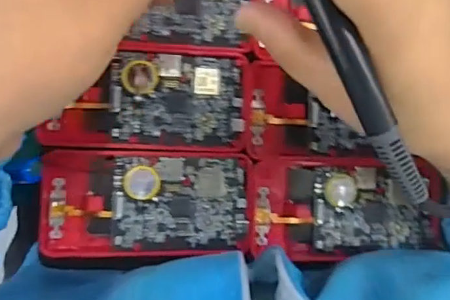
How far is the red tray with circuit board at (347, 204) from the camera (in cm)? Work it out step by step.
Edge pixels: (253, 229), (441, 226)
Actual span: about 12.1 cm
Span in the image = sqrt((441 - 253)^2 + (229 - 226)^2) = 188 px
Focal length: about 500 px
Distance = focal length * actual span / span in the image = 500 * 12.1 / 188 = 32.2 cm
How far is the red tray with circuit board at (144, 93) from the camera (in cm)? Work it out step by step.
Edge pixels: (36, 130), (245, 133)
Actual span: about 12.9 cm
Span in the image = sqrt((245 - 36)^2 + (133 - 130)^2) = 209 px
Distance = focal length * actual span / span in the image = 500 * 12.9 / 209 = 30.9 cm
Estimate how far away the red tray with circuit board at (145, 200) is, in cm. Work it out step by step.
Edge pixels: (41, 205), (252, 213)
Actual span: about 12.7 cm
Span in the image = sqrt((252 - 41)^2 + (213 - 205)^2) = 211 px
Distance = focal length * actual span / span in the image = 500 * 12.7 / 211 = 30.1 cm
